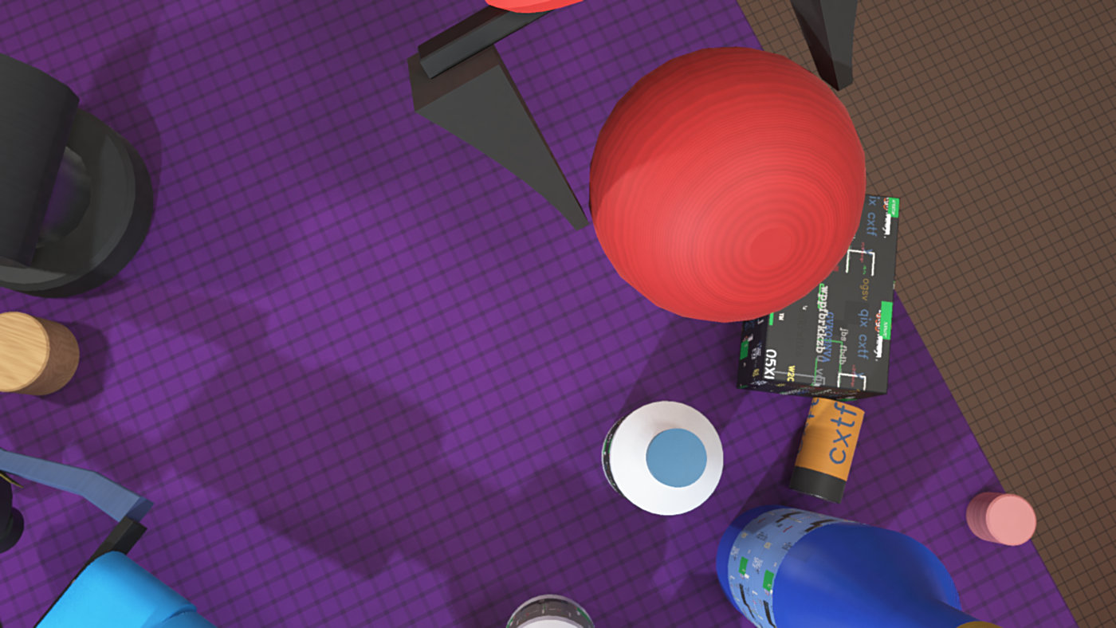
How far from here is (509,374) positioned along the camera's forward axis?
0.599 metres

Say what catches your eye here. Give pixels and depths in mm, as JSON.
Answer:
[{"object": "battery", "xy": [827, 449], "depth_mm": 560}]

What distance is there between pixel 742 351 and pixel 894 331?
108 mm

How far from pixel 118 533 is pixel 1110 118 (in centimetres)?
165.1

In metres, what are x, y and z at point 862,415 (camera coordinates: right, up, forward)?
(0.194, -0.065, 0.570)

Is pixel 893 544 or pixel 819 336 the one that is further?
pixel 819 336

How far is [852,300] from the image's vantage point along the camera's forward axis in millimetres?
528

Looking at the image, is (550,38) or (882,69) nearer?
(550,38)

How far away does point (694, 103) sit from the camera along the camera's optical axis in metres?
0.238

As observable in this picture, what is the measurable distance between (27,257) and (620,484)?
362mm

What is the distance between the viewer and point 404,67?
2.074 feet

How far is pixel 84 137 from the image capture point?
58.6 cm

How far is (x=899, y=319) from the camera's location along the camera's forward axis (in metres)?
0.606

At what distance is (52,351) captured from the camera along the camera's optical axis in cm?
56.6

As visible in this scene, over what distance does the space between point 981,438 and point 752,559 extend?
3.676ft

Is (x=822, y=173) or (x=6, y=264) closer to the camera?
(x=822, y=173)

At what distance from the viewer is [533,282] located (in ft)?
1.998

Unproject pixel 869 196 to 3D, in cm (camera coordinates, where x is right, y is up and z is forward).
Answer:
(18.7, 7.1, 53.8)
